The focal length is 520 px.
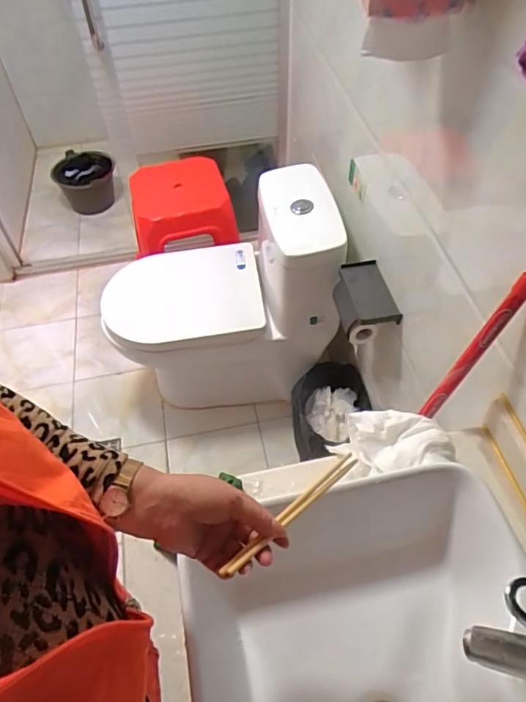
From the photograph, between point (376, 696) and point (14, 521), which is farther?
point (376, 696)

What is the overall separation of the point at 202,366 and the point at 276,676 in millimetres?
798

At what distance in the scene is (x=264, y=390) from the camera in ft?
4.62

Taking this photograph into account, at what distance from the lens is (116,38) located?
186.8 centimetres

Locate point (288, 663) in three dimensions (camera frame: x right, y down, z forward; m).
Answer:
(0.028, 0.341, 0.563)

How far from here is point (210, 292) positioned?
4.146 feet

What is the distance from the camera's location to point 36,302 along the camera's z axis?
1.67 m

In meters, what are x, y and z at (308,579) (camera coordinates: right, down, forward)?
(0.053, 0.269, 0.608)

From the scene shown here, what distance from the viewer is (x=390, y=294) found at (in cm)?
97.2

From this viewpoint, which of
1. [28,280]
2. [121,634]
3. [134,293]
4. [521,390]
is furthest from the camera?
[28,280]

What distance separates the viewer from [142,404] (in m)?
1.47

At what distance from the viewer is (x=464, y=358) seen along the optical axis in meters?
0.66

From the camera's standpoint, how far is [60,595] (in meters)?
0.26

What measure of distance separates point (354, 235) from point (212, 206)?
0.47 metres

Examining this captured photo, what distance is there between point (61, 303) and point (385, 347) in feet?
3.44

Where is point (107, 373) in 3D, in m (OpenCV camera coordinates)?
(-0.459, 0.066, 1.522)

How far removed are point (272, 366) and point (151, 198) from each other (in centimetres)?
57.6

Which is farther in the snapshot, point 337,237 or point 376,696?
point 337,237

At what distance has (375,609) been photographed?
23.02 inches

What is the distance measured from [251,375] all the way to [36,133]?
1454mm

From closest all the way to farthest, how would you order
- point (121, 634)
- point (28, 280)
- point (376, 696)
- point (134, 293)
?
point (121, 634), point (376, 696), point (134, 293), point (28, 280)

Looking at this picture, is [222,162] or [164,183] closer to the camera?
[164,183]

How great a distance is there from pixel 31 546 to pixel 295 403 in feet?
3.44
